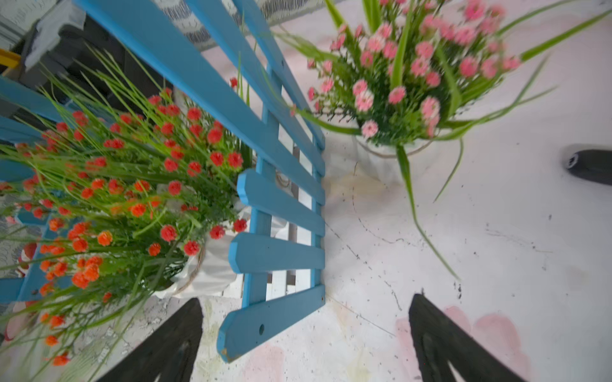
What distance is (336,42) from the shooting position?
0.541ft

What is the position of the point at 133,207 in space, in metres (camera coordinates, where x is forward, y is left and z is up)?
(0.156, 0.124, -0.014)

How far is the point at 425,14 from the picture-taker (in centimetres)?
13.4

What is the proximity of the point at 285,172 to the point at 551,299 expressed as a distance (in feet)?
0.823

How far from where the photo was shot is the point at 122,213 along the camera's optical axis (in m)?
0.166

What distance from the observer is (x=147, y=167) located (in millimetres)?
174

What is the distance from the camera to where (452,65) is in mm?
125

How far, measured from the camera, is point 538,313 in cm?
18.5

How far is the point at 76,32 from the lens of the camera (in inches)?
12.63

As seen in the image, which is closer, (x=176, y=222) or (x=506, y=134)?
(x=176, y=222)

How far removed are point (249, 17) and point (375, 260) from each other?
23.9 centimetres

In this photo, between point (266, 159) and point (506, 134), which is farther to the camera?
point (506, 134)

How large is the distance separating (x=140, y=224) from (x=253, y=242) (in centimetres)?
10.3

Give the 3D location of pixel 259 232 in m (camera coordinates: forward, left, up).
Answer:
(0.140, 0.028, -0.027)

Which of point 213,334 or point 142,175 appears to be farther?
point 213,334

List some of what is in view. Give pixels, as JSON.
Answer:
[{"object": "dark tool handle", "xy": [589, 166]}]

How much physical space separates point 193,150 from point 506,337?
0.301 meters

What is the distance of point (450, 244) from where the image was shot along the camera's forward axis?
0.222 metres
